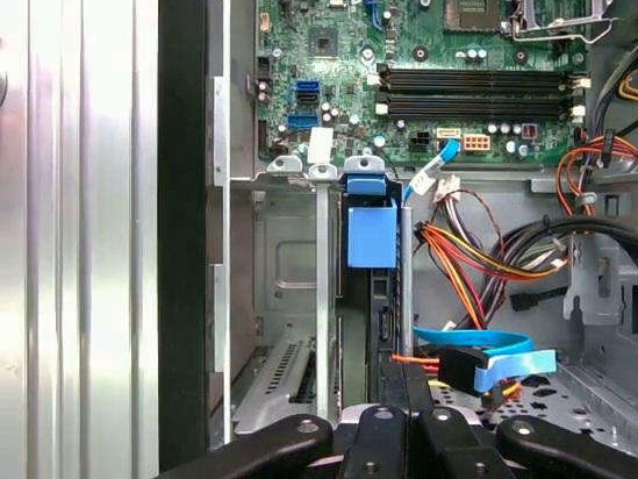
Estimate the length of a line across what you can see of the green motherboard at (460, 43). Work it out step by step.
Actual span ≈ 24.5 cm
Edge pixels: (258, 43), (582, 43)
Span in the image = 582 − 258 = 324 px
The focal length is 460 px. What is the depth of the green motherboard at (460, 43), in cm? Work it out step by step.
Distance from the camera = focal length × actual span / span in the image = 460 × 24.5 / 324 = 34.8 cm
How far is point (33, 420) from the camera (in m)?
0.35
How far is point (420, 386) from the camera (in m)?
0.14
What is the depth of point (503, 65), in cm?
34.7
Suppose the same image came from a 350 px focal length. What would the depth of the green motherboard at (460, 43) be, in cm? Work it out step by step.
Distance from the camera = focal length × actual span / span in the image = 350 × 24.5 / 324 = 26.5 cm
